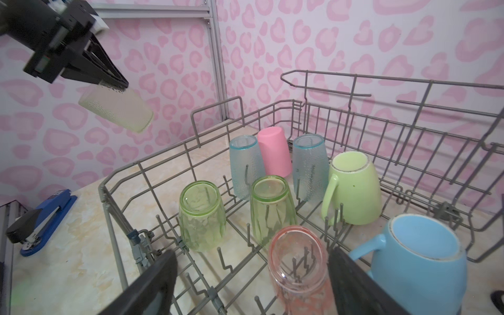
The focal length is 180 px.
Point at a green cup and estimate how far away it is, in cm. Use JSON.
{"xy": [352, 189], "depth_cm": 28.0}
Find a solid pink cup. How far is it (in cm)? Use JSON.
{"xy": [272, 140], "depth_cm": 38.8}
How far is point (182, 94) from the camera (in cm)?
72.6
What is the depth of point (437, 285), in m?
0.168
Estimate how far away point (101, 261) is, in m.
0.338
